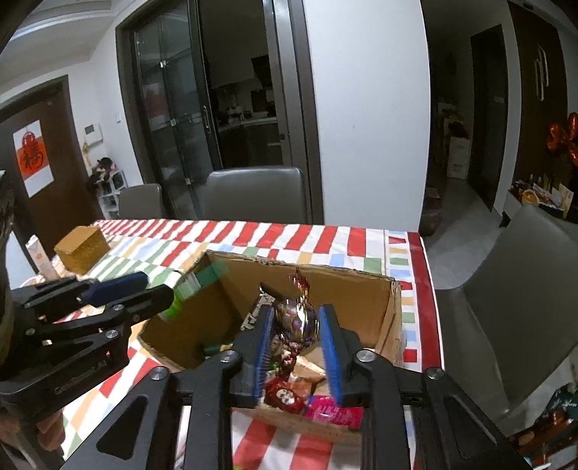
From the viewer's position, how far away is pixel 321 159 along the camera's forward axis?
1.253 m

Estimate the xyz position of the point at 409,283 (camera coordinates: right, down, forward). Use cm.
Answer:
(22.1, 8.7, 38.7)

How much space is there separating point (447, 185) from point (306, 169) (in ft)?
7.166

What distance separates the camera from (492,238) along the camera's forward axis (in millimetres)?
1509

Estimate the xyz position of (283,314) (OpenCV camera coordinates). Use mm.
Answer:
(-3, 41, 117)

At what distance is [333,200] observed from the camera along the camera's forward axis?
1369mm

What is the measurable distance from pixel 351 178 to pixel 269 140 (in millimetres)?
2368

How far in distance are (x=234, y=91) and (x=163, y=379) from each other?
4052 millimetres

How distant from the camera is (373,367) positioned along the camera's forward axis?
0.223 feet

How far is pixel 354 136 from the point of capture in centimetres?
111.9

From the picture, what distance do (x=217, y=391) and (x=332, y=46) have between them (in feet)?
4.250

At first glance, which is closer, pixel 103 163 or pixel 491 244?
pixel 491 244

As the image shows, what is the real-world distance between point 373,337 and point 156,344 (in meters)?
0.258

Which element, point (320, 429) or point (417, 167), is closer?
point (320, 429)

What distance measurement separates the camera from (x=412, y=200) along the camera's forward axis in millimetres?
1202

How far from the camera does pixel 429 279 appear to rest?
0.384 m

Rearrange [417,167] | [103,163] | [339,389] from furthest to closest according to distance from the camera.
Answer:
[103,163] → [417,167] → [339,389]

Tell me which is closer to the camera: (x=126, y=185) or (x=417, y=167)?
(x=417, y=167)

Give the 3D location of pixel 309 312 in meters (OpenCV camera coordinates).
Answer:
(0.010, 0.039, 0.115)

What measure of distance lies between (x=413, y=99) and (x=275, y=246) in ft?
3.302

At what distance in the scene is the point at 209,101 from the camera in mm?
1328

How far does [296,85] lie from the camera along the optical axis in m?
1.150

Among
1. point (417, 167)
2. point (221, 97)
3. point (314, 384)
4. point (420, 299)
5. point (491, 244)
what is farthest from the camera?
point (221, 97)
